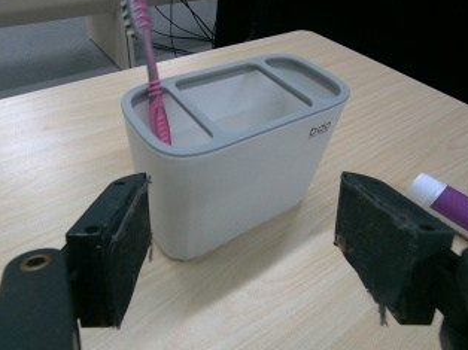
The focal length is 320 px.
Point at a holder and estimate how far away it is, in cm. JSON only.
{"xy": [231, 164], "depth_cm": 18.8}
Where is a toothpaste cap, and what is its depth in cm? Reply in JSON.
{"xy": [428, 188], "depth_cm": 28.7}
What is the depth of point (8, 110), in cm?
36.8
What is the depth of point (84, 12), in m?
1.460
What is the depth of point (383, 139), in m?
0.386
